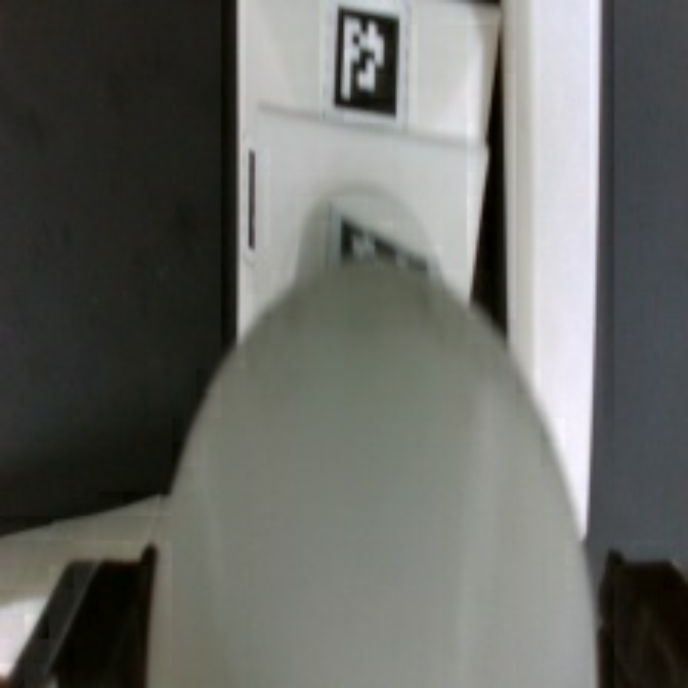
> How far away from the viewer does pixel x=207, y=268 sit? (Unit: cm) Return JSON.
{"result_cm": 18.8}
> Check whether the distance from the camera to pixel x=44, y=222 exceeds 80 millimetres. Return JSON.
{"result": true}
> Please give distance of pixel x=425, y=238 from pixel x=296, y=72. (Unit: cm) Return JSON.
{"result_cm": 6.4}
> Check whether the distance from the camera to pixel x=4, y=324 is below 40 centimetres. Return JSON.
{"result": true}
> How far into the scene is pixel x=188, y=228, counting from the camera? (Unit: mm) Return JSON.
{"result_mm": 184}
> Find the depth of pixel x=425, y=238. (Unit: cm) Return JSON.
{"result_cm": 12.1}
